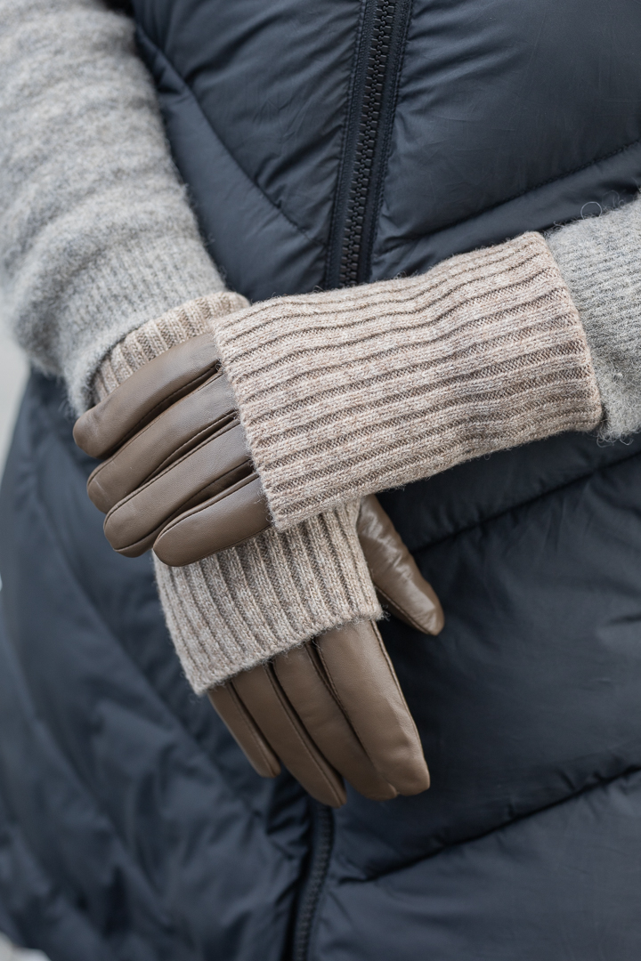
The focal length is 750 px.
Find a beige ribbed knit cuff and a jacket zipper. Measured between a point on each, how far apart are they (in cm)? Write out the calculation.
Beige ribbed knit cuff: pixel (253, 571), depth ≈ 30.2 cm
Jacket zipper: pixel (352, 269), depth ≈ 33.4 cm
Offset across the image ≈ 13.6 cm
Depth offset = 33.4 - 30.2 = 3.2 cm
Total distance = √(offset across the image² + depth offset²) = √(13.6² + 3.2²) = 14.0 cm
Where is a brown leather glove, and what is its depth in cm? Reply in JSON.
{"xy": [224, 506], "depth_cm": 28.4}
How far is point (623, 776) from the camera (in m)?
0.333
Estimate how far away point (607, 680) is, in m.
0.329
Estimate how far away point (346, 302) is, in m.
0.302
